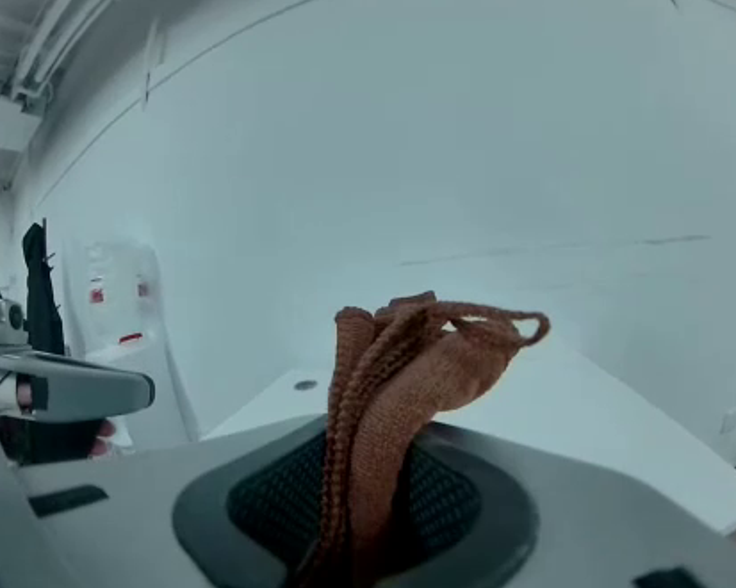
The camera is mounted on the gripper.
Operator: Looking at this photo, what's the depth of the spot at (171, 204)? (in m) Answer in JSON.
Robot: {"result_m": 0.988}
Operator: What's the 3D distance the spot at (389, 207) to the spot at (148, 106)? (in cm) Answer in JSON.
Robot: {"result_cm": 143.9}
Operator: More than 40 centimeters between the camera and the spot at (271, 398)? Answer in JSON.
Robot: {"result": true}
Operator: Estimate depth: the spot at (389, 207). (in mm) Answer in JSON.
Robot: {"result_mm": 759}
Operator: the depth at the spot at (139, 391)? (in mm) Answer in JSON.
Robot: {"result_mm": 140}
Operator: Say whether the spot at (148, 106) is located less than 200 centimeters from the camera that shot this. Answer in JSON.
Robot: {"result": true}
